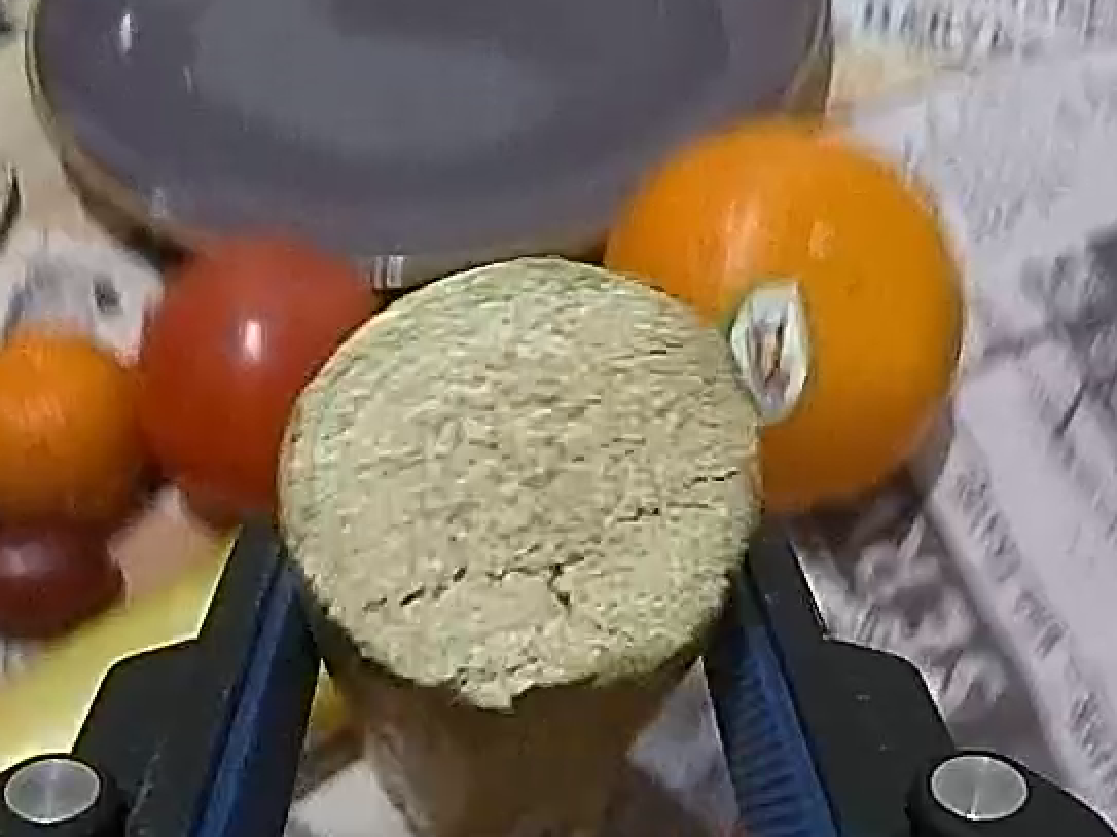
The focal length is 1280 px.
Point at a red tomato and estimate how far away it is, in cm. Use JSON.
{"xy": [254, 313], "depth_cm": 20.7}
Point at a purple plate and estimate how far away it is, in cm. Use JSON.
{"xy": [404, 25], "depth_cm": 30.9}
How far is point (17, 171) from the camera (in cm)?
28.9
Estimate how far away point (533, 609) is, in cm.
9.7
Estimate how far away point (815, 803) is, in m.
0.08
